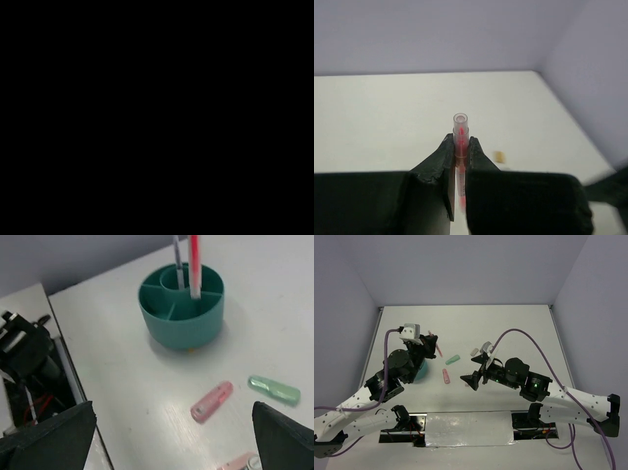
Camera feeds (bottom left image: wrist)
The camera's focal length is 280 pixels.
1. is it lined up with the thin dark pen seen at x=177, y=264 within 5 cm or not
no
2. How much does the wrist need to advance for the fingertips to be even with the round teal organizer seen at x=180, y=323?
around 0.257 m
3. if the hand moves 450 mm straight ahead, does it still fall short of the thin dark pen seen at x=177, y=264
no
